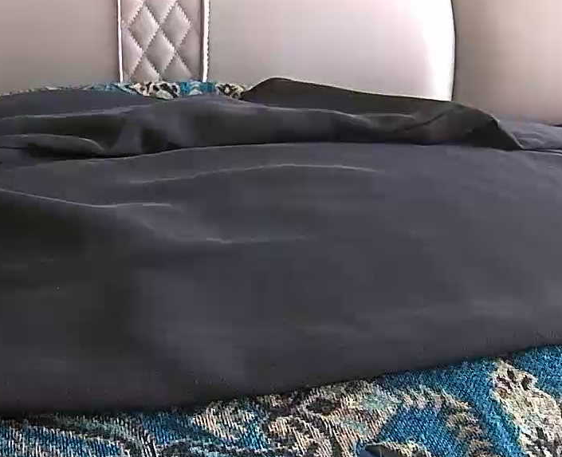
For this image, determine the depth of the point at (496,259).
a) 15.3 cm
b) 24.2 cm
b
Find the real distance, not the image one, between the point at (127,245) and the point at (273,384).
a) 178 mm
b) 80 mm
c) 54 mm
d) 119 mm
b
